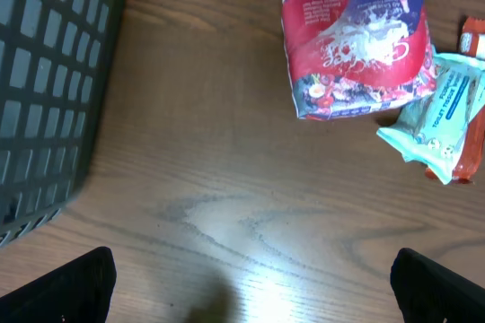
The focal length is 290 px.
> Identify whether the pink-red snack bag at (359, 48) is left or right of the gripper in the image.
right
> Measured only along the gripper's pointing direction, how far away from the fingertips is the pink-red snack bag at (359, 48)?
21.1 cm
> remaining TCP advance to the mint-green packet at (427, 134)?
19.4 cm
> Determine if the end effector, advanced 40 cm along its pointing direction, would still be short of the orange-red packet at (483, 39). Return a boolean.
false
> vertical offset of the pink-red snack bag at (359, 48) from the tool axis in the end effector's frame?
up: 4.8 cm
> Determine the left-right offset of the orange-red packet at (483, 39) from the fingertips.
right: 24.1 cm
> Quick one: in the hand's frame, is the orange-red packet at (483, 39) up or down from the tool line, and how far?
up: 5.5 cm
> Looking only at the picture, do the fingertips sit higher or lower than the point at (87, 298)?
higher
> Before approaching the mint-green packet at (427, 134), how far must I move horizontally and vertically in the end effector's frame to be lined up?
right: 17.1 cm, down: 2.7 cm
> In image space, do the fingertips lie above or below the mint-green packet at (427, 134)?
below
